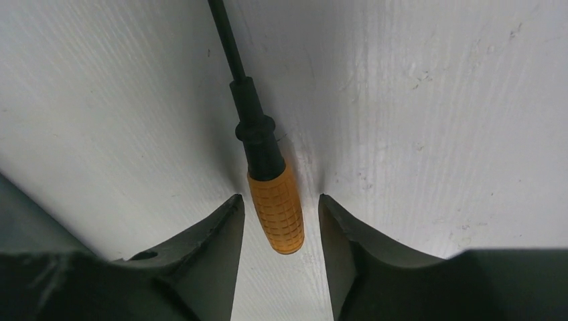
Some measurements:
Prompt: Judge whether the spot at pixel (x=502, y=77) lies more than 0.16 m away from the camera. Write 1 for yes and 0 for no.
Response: 0

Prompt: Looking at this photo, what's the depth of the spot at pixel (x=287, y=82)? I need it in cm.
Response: ~11.0 cm

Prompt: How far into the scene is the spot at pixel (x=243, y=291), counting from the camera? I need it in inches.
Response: ~9.3 in

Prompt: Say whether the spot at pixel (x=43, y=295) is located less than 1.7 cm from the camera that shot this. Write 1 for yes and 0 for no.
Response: 0

